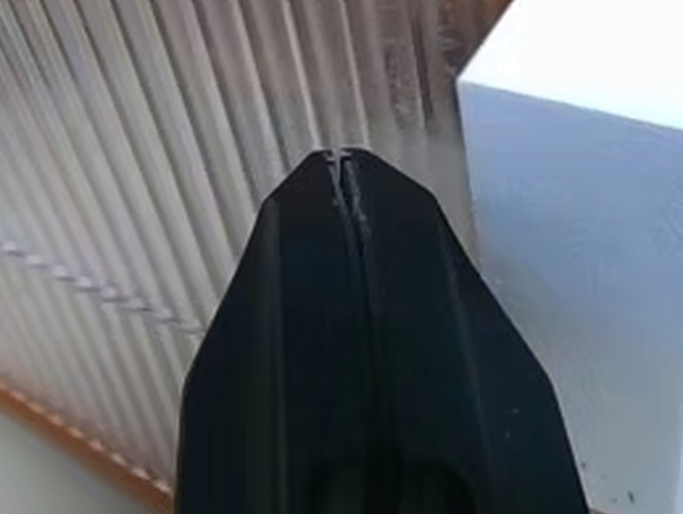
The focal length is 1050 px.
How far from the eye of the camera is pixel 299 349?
8.0 cm

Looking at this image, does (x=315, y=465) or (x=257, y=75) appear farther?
(x=257, y=75)

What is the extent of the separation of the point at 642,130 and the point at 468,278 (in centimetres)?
1.9

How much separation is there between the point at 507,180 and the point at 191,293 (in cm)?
11.9

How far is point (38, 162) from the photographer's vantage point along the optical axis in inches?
8.22

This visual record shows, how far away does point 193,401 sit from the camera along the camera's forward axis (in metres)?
0.079

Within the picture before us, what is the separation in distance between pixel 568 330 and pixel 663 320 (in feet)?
0.034

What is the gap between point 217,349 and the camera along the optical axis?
3.27 inches

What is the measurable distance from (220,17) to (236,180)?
35 mm

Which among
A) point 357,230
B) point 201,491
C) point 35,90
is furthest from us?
point 35,90

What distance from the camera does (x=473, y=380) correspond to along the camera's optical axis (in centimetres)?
7.8

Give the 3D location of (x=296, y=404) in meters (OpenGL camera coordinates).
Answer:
(-0.003, -0.010, -0.076)

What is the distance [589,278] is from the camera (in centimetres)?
9.4

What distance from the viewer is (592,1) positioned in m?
0.087

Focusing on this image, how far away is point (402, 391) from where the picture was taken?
0.077 m

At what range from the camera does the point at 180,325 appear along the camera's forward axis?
208 millimetres

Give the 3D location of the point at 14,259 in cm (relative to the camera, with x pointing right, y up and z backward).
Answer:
(-7.4, -0.1, -23.2)

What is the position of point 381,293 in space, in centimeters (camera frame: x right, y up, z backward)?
(0.3, -0.3, -8.5)

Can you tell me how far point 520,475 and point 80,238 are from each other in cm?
15.7

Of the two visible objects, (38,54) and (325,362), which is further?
(38,54)

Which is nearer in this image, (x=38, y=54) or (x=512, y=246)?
(x=512, y=246)

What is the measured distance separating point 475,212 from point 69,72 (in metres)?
0.107

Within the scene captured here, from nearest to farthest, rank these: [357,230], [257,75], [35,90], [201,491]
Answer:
[201,491]
[357,230]
[257,75]
[35,90]
